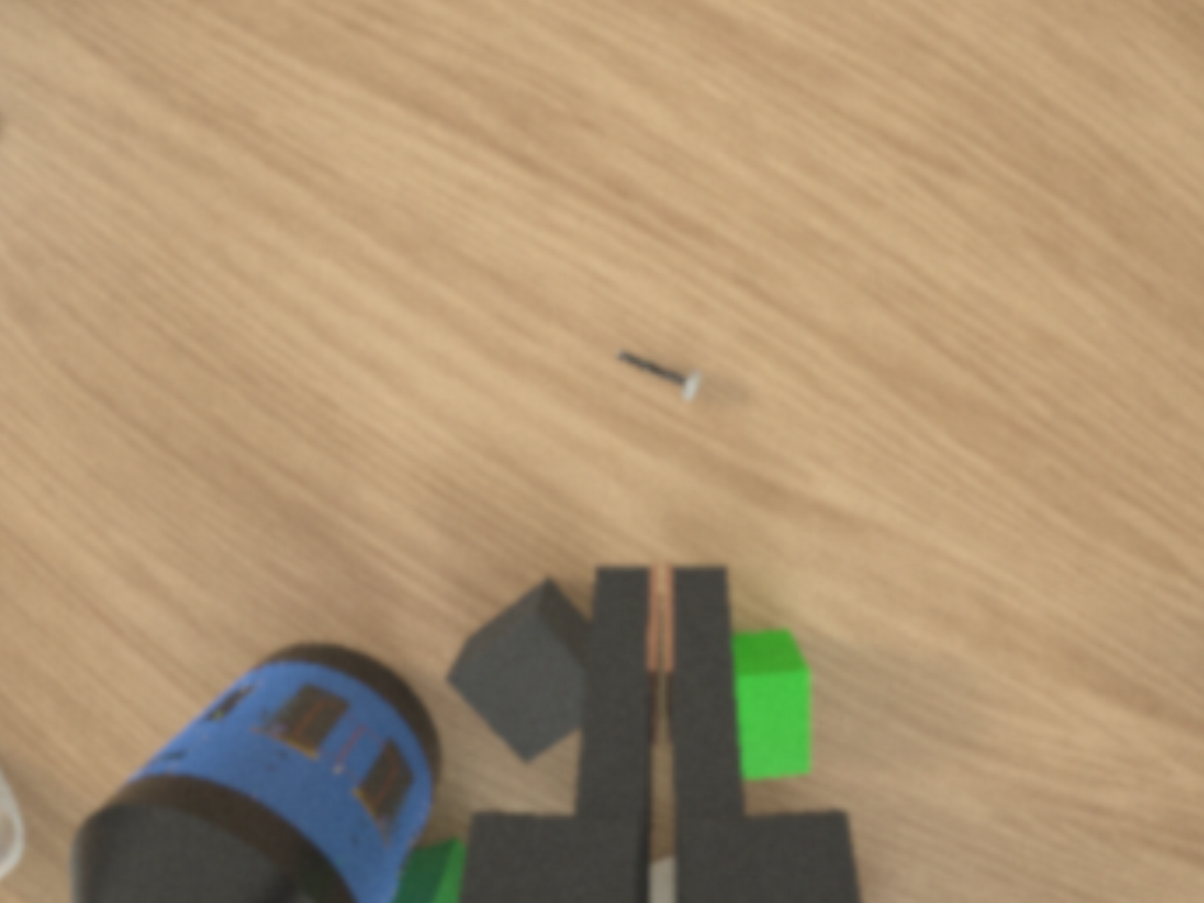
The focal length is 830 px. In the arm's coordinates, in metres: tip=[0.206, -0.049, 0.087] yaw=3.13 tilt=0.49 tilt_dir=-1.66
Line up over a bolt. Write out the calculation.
Bolt: pixel (663, 372)
Going straight down, the gripper lands at: (654, 508)
Offset right in the picture ~ 0.002 m
Offset up in the picture ~ 0.032 m
Picture right, in the arm's axes = (cos(yaw), sin(yaw)) = (cos(3.13), sin(3.13)) = (-1.000, 0.012)
Picture up, in the arm's axes = (-sin(yaw), cos(yaw)) = (-0.012, -1.000)
Move = offset right * picture right + offset up * picture up = 0.002 * (-1.000, 0.012) + 0.032 * (-0.012, -1.000) = (-0.002, -0.032) m
New position = tip + move = (0.206, -0.049) + (-0.002, -0.032) = (0.204, -0.081) m
Length of the move = sqrt((-0.002)**2 + (-0.032)**2) = 0.032 m
Lined up to begin with (within 0.02 m)? 0.032 >= 0.02, so no
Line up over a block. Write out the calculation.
Block: pixel (526, 670)
Going straight down, the gripper lands at: (654, 508)
Offset right in the picture ~ -0.029 m
Offset up in the picture ~ -0.028 m
Picture right, in the arm's axes = (cos(yaw), sin(yaw)) = (cos(3.13), sin(3.13)) = (-1.000, 0.012)
Picture up, in the arm's axes = (-sin(yaw), cos(yaw)) = (-0.012, -1.000)
Move = offset right * picture right + offset up * picture up = -0.029 * (-1.000, 0.012) + (-0.028) * (-0.012, -1.000) = (0.029, 0.028) m
New position = tip + move = (0.206, -0.049) + (0.029, 0.028) = (0.235, -0.021) m
Length of the move = sqrt(0.029**2 + 0.028**2) = 0.040 m
Lined up to begin with (within 0.02 m)? 0.040 >= 0.02, so no
